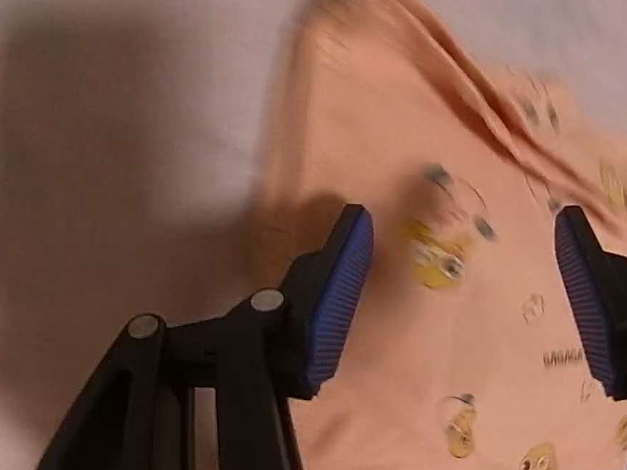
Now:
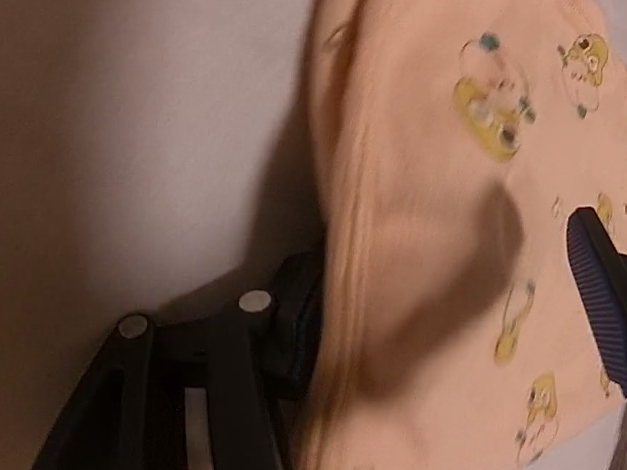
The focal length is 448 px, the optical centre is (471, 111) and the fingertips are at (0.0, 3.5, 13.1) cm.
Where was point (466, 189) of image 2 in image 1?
[405, 326]
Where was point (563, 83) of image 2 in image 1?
[528, 186]
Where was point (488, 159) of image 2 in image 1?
[433, 292]
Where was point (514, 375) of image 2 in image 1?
[495, 457]
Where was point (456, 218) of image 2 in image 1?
[396, 351]
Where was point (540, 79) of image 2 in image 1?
[499, 191]
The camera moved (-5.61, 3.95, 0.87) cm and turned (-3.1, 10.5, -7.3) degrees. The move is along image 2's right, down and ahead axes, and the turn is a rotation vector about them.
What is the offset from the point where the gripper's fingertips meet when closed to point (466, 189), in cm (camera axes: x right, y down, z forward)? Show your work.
Same point in image 1: (405, 326)
Lens distortion: noticeable, but triangulation still works here
Corrected for the turn = (405, 326) rotated by (3.1, -10.5, 7.3) degrees = (294, 291)
Shift in x = 294 - 466 = -172 px
Pixels from centre = 294 - 471 = -177 px
Depth = (focal length * move right - pixels from centre * move ahead) / shift = (448 * (-5.61) - (-177) * 0.87) / (-172) = (-2513.28 - (-153.99)) / (-172) = -2359.29 / (-172) = 13.7 cm
Right of the camera = (x - centre x) * depth / focal length = (466 - 471) * 13.7 / 448 = -0.2 cm
Down from the camera = (y - centre y) * depth / focal length = (189 - 111) * 13.7 / 448 = 2.4 cm
From the fingertips = (right, down, depth) - fingertips = (-0.2, 2.4, 13.7) - (0.0, 3.5, 13.1) = (-0.2, -1.1, 0.6) cm
Between the fingers? maybe
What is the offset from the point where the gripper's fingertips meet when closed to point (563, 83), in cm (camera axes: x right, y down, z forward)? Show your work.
Same point in image 1: (528, 186)
Lens distortion: small
Corrected for the turn = (528, 186) rotated by (3.1, -10.5, 7.3) degrees = (437, 162)
Shift in x = 437 - 563 = -126 px
Pixels from centre = 437 - 471 = -34 px
Depth = (focal length * move right - pixels from centre * move ahead) / shift = (448 * (-5.61) - (-34) * 0.87) / (-126) = (-2513.28 - (-29.58)) / (-126) = -2483.7 / (-126) = 19.7 cm
Right of the camera = (x - centre x) * depth / focal length = (563 - 471) * 19.7 / 448 = 4.0 cm
Down from the camera = (y - centre y) * depth / focal length = (83 - 111) * 19.7 / 448 = -1.2 cm
From the fingertips = (right, down, depth) - fingertips = (4.0, -1.2, 19.7) - (0.0, 3.5, 13.1) = (4.0, -4.7, 6.6) cm
Between the fingers? no
